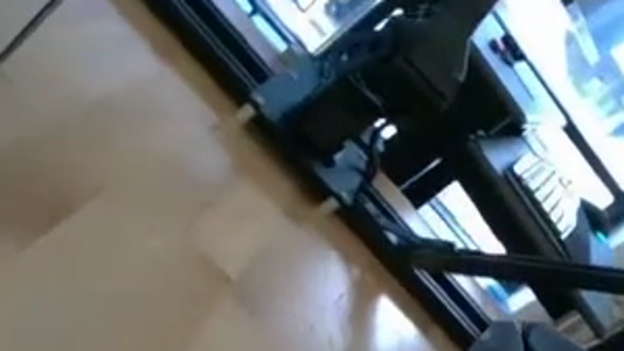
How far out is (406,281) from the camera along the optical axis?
0.64 m

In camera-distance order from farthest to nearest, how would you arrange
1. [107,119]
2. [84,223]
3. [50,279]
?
[107,119] → [84,223] → [50,279]

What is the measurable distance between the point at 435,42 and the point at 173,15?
0.722 ft

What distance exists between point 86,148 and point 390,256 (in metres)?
0.30

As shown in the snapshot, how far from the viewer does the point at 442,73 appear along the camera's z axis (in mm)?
563

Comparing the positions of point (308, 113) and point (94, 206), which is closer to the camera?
point (94, 206)

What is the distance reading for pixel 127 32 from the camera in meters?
0.55

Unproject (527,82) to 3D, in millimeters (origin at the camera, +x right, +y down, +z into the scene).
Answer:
(376, -166, 1149)

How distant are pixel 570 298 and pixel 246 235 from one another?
23.31 inches

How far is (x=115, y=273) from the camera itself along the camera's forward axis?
38.1 cm

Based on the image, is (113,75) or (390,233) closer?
(113,75)

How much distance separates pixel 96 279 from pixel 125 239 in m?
0.04

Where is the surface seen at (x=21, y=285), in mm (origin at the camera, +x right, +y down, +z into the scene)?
(-128, 51, 334)

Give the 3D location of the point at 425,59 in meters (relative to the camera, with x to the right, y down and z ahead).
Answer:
(0.094, -0.096, 0.556)

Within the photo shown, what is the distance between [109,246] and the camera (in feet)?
1.28

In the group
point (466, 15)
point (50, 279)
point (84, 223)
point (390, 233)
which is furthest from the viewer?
point (390, 233)

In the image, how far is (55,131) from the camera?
419 mm

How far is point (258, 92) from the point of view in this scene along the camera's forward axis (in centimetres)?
60.7

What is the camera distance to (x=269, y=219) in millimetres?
533

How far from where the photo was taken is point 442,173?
1.01 m

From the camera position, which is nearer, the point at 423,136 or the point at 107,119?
the point at 107,119

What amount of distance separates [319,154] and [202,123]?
0.369 ft

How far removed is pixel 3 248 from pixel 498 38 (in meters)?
0.96
